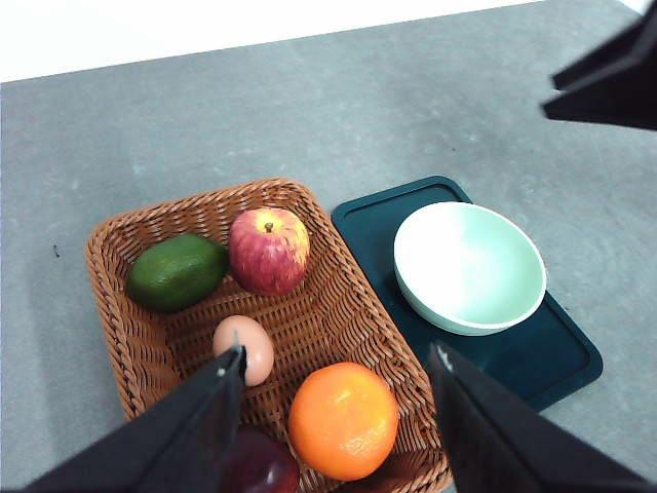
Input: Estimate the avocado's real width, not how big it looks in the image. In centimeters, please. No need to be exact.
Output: 6 cm
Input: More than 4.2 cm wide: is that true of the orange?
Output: Yes
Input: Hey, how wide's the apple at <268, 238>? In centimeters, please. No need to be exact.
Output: 7 cm
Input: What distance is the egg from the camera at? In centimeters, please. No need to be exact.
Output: 36 cm
